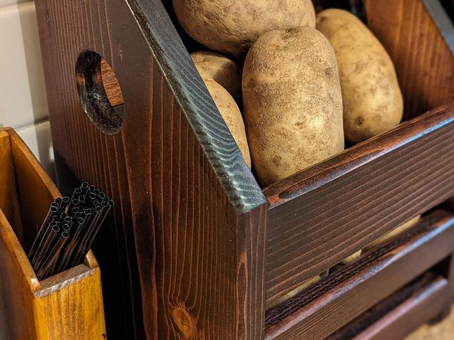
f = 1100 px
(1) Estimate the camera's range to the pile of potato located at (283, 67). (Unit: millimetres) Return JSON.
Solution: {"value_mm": 767}
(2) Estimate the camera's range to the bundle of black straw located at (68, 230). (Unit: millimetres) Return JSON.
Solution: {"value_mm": 711}
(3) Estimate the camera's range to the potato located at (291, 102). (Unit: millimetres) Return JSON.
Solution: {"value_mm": 766}
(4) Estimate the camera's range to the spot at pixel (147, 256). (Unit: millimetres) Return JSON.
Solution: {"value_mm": 756}
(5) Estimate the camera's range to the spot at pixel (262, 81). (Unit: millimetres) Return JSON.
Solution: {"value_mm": 771}
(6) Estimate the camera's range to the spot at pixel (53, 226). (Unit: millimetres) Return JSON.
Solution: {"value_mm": 712}
